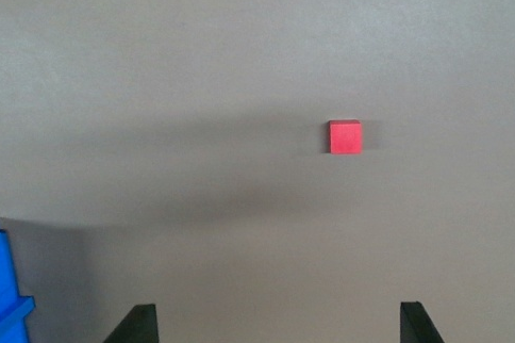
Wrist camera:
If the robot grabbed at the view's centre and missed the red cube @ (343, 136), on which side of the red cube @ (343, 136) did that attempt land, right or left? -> left
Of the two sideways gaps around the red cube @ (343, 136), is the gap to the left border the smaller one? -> no
